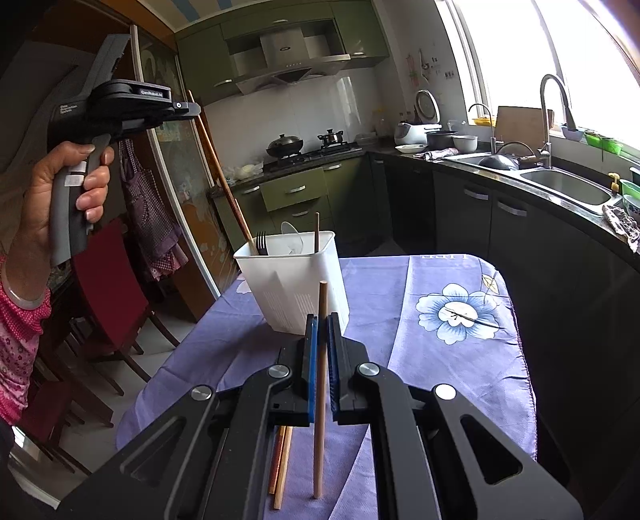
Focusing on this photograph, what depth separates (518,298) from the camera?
2.085 feet

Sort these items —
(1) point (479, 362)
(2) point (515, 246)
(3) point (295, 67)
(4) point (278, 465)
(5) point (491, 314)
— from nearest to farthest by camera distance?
(4) point (278, 465) < (1) point (479, 362) < (5) point (491, 314) < (2) point (515, 246) < (3) point (295, 67)

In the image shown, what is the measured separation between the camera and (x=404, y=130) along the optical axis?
137.0 centimetres

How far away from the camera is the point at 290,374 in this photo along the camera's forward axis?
78mm

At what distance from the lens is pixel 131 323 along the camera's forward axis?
1086mm

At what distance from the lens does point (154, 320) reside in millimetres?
1311

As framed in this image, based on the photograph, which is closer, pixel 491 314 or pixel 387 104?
pixel 491 314

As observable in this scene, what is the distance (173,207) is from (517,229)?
61.07 inches

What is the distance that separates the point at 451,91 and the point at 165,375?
1990 mm

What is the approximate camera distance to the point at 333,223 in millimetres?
2004

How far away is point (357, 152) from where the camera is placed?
5.689 feet

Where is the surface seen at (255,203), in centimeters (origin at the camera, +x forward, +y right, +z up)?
(181.3, -48.2, 46.4)

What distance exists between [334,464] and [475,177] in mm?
913

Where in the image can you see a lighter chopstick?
(321, 385)

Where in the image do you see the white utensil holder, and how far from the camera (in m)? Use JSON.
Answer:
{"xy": [293, 281], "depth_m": 0.322}

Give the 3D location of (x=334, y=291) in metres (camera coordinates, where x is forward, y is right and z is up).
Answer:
(0.326, 0.022, -0.037)

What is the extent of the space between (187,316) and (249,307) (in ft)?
5.34

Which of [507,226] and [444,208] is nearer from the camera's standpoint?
[507,226]

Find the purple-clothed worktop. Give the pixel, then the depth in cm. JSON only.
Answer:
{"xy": [460, 361], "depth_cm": 27.0}

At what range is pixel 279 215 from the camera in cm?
189.8
